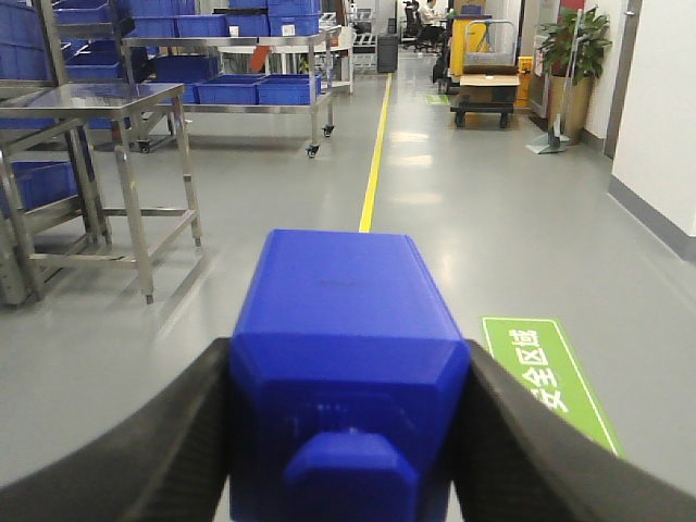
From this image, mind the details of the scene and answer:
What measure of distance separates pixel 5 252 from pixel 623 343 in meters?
2.279

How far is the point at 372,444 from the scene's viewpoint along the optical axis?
88 millimetres

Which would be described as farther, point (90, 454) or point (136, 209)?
point (136, 209)

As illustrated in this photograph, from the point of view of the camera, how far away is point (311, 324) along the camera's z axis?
0.337 ft

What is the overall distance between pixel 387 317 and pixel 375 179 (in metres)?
3.554

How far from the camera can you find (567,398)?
5.321ft

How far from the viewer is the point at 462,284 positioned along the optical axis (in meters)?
2.285

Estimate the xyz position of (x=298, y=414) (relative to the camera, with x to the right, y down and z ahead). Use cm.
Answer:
(-0.9, 2.9, 9.2)

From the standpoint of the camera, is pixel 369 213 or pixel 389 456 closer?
pixel 389 456

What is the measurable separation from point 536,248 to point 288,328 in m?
2.660

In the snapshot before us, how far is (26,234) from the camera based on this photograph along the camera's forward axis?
2.125 metres

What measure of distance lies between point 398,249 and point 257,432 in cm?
7.1

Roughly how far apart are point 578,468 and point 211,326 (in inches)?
80.06

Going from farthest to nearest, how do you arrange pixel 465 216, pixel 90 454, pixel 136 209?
pixel 465 216, pixel 136 209, pixel 90 454

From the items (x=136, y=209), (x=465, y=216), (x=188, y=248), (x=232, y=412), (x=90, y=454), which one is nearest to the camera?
(x=90, y=454)

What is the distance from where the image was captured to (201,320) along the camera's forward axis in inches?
81.10

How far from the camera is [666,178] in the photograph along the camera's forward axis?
262.2 cm

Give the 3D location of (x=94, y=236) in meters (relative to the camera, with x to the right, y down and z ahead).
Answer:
(-1.254, -0.042, 2.662)

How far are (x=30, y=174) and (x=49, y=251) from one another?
43.0 cm

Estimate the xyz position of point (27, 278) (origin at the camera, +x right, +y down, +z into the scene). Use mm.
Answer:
(-1293, 136, 2184)

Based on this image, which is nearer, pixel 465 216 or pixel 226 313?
pixel 226 313

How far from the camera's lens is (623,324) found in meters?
1.988

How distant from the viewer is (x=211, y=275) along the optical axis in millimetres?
2400
